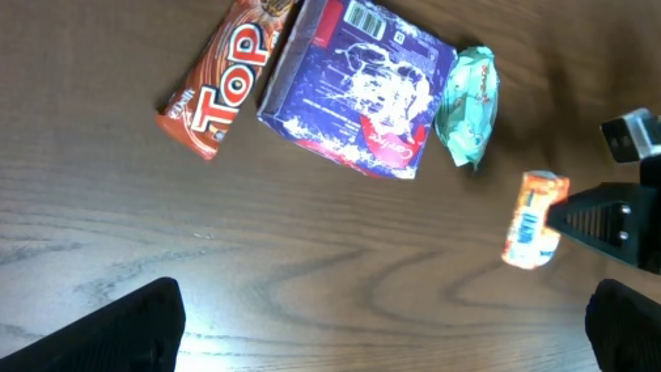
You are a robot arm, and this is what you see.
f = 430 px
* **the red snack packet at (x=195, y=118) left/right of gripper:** left
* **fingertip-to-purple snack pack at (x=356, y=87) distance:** 23.7 centimetres
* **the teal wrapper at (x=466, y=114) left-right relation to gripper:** right
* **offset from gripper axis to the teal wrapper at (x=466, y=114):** 7.3 centimetres to the right, 6.6 centimetres down
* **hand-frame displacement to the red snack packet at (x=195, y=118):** 13.4 centimetres to the left, 3.9 centimetres down, 21.1 centimetres forward
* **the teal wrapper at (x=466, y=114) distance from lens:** 38.2 centimetres
